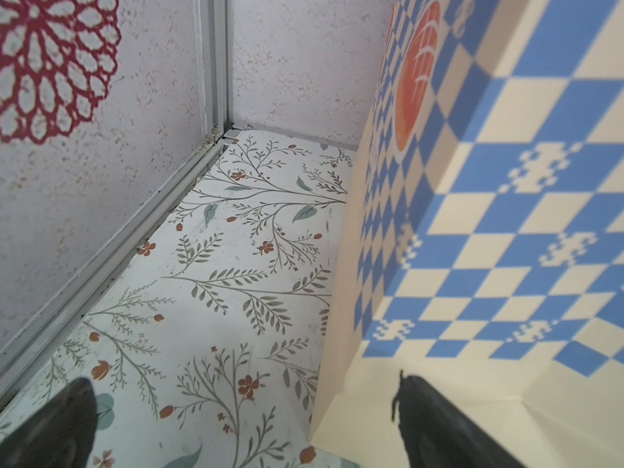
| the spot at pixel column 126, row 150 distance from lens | 31.3 cm |
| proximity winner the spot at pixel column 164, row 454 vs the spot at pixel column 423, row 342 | the spot at pixel column 423, row 342 |
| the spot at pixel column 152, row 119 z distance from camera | 34.1 cm |
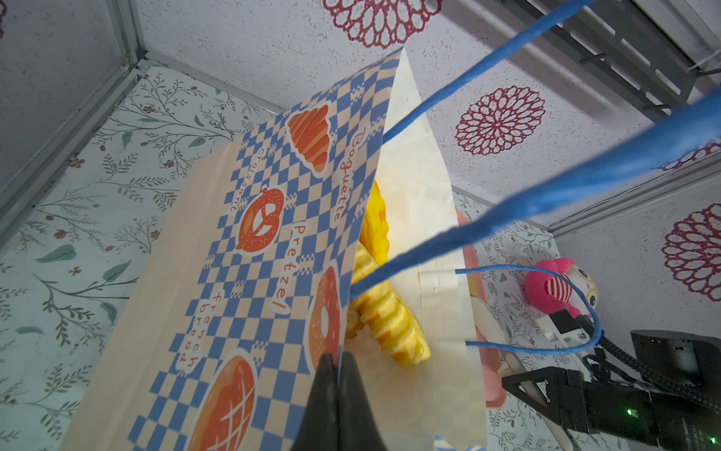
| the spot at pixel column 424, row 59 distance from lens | 47.1 cm |
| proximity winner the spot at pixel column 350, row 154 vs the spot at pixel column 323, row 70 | the spot at pixel column 350, row 154 |
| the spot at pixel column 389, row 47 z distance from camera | 45.9 cm |
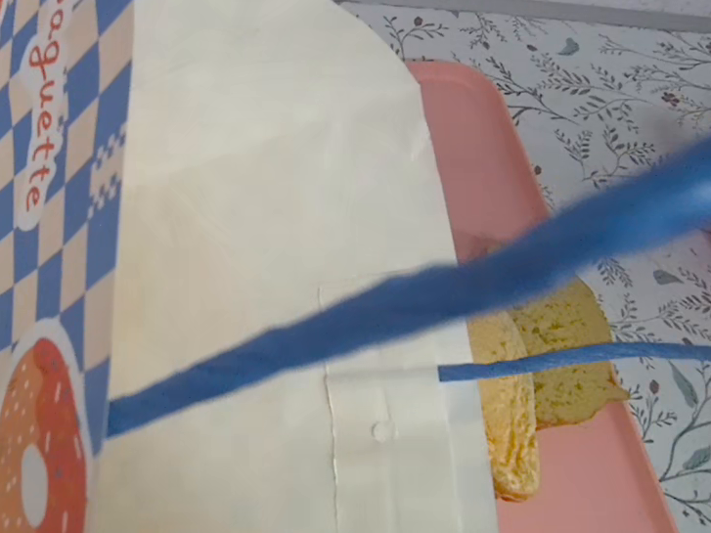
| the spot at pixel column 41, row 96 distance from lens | 12.2 cm |
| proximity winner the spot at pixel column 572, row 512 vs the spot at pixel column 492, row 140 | the spot at pixel column 572, row 512 |
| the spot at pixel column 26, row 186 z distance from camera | 11.7 cm |
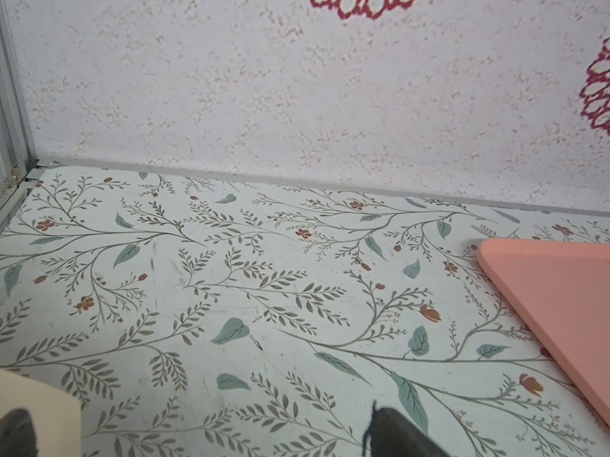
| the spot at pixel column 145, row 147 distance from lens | 42.7 cm |
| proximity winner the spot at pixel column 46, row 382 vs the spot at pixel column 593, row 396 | the spot at pixel column 46, row 382 |
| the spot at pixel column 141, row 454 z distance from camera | 19.1 cm |
